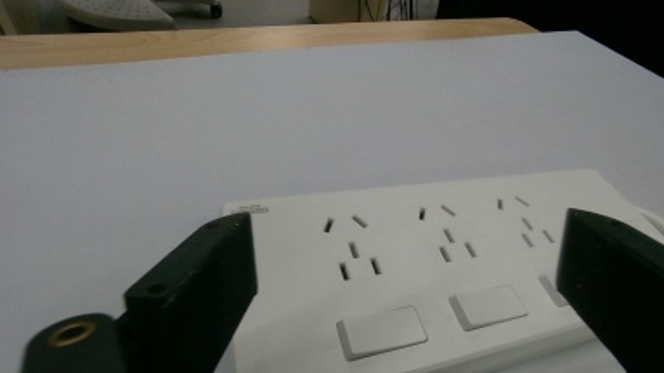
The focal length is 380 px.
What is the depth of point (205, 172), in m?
0.20
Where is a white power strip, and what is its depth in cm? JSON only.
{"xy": [410, 301], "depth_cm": 13.9}
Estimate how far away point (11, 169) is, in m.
0.18
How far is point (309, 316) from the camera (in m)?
0.13
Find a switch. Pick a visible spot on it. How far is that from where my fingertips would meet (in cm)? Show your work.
Where the fingertips would meet: pixel (399, 233), depth ≈ 11.4 cm
Switch: pixel (377, 333), depth ≈ 12.7 cm
Forward = object depth - fingertip depth = 12.7 - 11.4 = 1.3 cm
Right of the fingertips ≈ -0.7 cm
Down from the fingertips ≈ 3.5 cm
Straight-line distance = √(forward² + right² + down²) = √(1.3² + (-0.7)² + 3.5²) = 3.8 cm
